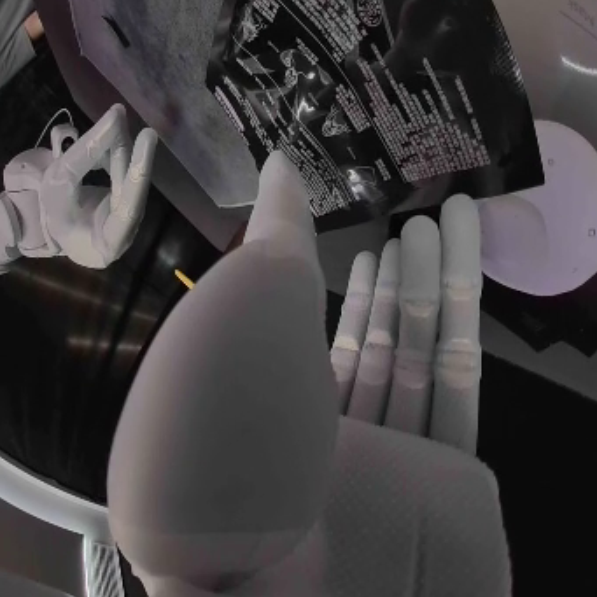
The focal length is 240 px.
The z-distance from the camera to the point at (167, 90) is 17.2 centimeters.
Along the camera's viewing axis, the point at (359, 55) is 7.4 centimeters out.
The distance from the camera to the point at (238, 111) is 13.9 centimeters.
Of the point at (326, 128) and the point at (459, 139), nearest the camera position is the point at (459, 139).
